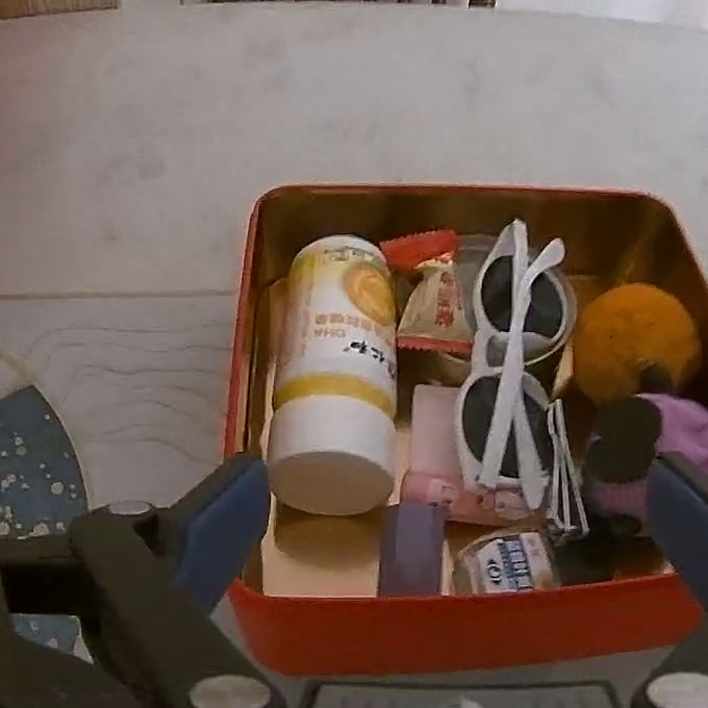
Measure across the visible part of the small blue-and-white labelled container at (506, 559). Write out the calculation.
Real span ≈ 3.2 cm
Edge pixels: (456, 562), (552, 562)
Apparent span = 552 − 456 = 96 px
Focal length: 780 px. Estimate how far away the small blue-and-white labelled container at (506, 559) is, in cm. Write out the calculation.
Distance from the camera = focal length × real span / apparent span = 780 × 3.2 / 96 = 26.0 cm
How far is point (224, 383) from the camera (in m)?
0.318
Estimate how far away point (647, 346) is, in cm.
28.6
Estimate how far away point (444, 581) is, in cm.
25.2
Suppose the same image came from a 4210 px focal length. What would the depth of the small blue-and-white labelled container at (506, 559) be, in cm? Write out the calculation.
Distance from the camera = focal length × real span / apparent span = 4210 × 3.2 / 96 = 140.3 cm
